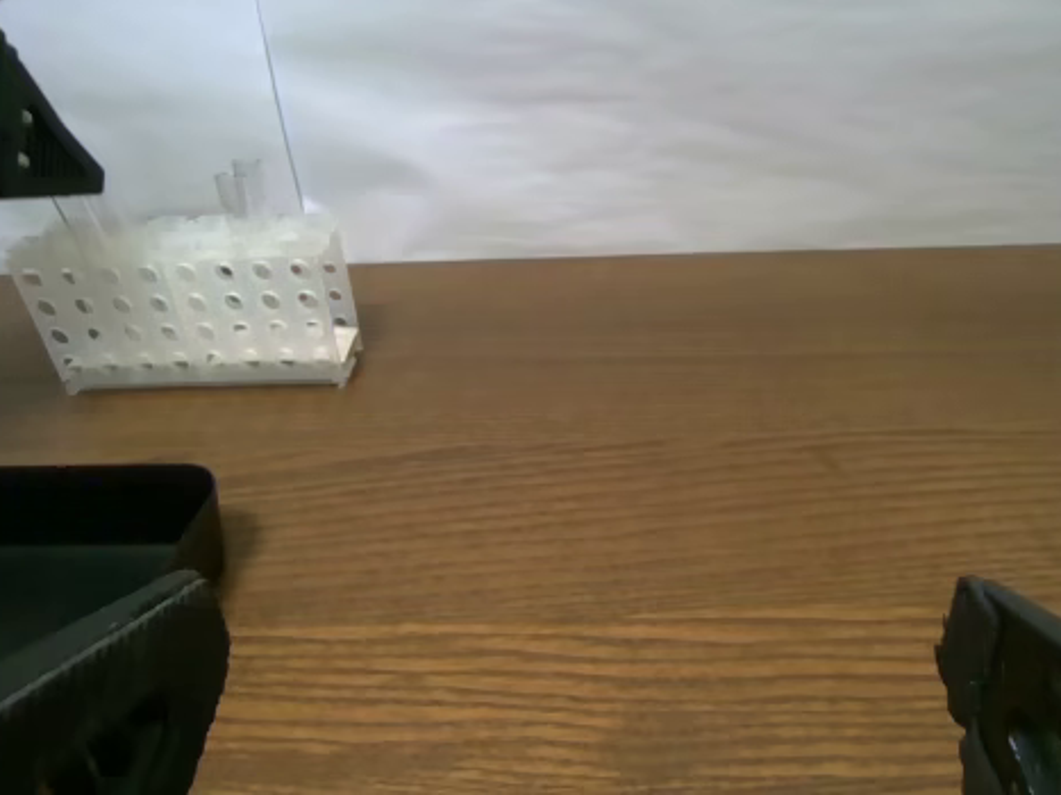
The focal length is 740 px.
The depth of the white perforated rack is 0.435 m.
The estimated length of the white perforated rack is 0.187 m.
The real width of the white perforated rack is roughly 0.102 m.
